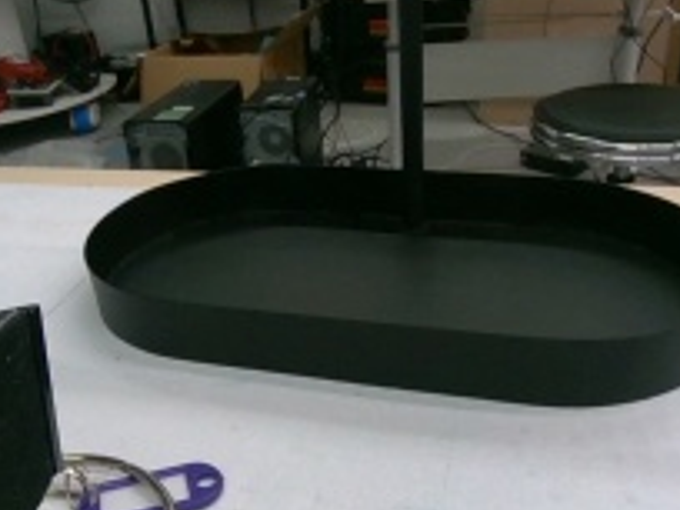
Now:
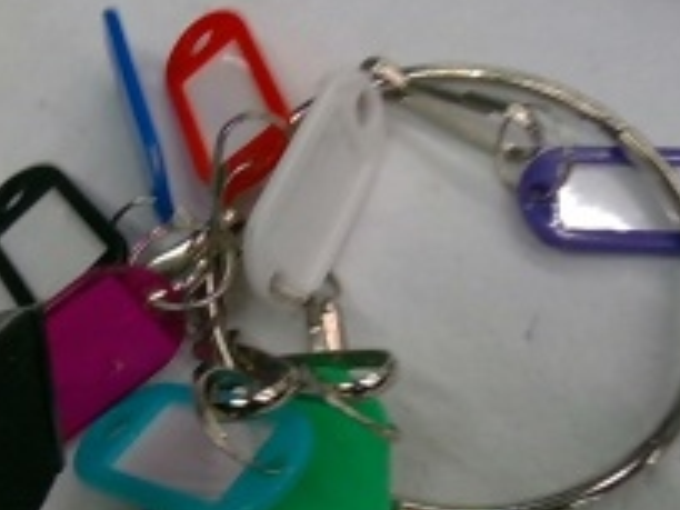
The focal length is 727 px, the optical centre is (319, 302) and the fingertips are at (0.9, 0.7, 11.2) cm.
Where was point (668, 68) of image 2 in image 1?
[159, 434]
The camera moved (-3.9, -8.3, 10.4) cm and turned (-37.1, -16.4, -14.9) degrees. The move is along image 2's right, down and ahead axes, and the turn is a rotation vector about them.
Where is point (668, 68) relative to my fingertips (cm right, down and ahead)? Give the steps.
Same point in image 1: (159, 434)
Lens distortion: small
With the camera's turn undone = (159, 434) rotated by (37.1, 16.4, 14.9) degrees = (406, -83)
Shift in x = 406 − 668 = -262 px
Pixels from centre = 406 − 319 = 87 px
Depth = (focal length × move right − pixels from centre × move ahead) / shift = (727 × (-3.9) − 87 × 10.4) / (-262) = (-2835.3 − 904.8) / (-262) = -3740.1 / (-262) = 14.3 cm
Right of the camera = (x − centre x) × depth / focal length = (668 − 319) × 14.3 / 727 = 6.9 cm
Down from the camera = (y − centre y) × depth / focal length = (68 − 302) × 14.3 / 727 = -4.6 cm
From the fingertips = (right, down, depth) − fingertips = (6.9, -4.6, 14.3) − (0.9, 0.7, 11.2) = (6.0, -5.3, 3.1) cm
Between the fingers? no
